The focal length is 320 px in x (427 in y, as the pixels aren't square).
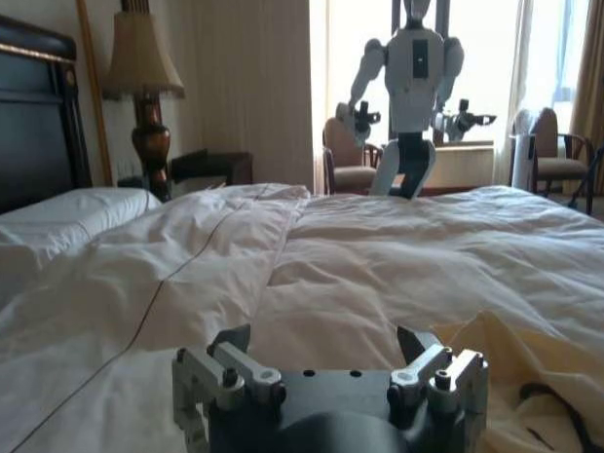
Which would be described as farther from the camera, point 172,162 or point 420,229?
point 172,162

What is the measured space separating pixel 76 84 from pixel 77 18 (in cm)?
30.2

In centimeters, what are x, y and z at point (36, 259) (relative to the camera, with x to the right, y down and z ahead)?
(-66.5, 6.2, 80.5)

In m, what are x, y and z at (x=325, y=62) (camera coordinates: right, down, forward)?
(0.308, -1.560, 4.027)

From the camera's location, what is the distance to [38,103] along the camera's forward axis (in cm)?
138.0

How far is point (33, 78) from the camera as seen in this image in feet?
4.467

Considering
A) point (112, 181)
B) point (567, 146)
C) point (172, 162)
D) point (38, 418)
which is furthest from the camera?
point (567, 146)

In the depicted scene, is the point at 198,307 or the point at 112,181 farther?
the point at 112,181

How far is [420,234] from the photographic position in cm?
100.0

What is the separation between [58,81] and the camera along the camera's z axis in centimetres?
147.5

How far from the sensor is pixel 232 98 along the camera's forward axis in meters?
3.254

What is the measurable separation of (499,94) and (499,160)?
0.654m

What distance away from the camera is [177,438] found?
0.366 m

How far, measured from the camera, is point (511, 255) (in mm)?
777

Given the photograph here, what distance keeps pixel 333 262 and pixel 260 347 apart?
312mm

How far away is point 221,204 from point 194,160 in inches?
74.17

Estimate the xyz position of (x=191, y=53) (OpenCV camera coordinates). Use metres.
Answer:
(-1.063, -1.255, 3.082)

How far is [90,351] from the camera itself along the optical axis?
1.595 feet

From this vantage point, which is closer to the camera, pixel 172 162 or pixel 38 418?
pixel 38 418

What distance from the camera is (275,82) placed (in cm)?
322.1

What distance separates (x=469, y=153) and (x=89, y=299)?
4496 mm

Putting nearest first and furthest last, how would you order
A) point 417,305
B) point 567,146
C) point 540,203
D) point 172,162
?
point 417,305
point 540,203
point 172,162
point 567,146

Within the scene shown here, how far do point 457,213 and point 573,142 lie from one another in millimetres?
3677
